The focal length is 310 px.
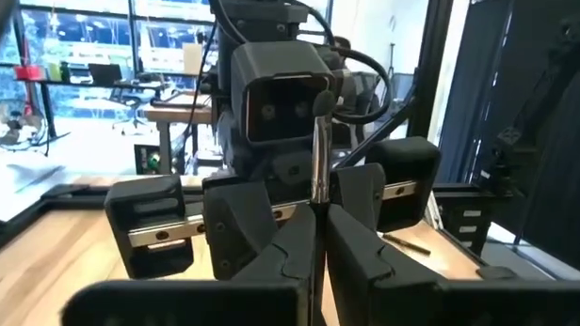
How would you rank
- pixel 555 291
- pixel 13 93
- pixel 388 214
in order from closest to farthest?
1. pixel 555 291
2. pixel 388 214
3. pixel 13 93

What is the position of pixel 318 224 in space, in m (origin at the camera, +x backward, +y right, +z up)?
(-0.097, 0.009, -0.019)

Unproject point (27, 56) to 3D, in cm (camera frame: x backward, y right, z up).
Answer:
(-347.7, -298.1, 120.9)

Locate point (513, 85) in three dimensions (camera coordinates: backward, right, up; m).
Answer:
(-2.159, 1.605, 0.561)

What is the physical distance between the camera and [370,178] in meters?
0.17

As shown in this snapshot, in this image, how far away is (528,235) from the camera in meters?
2.09

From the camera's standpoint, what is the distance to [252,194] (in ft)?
0.53

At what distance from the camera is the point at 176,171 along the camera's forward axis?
2.16 meters

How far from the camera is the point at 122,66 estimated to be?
3614 mm

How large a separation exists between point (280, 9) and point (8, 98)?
446.3 cm

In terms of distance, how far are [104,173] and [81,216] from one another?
8.978 ft

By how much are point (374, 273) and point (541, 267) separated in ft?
8.43

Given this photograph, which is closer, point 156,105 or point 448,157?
point 156,105

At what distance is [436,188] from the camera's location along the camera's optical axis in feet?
2.38

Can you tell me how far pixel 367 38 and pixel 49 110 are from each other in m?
3.88

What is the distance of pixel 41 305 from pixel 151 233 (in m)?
0.32

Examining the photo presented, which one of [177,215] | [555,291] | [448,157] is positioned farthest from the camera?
[448,157]

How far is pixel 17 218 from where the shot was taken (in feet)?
1.63

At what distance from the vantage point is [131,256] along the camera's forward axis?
0.534ft

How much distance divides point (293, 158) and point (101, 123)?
4.23 m

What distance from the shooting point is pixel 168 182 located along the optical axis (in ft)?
0.53

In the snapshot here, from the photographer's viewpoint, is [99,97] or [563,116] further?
[99,97]

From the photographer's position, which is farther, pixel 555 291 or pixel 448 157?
pixel 448 157
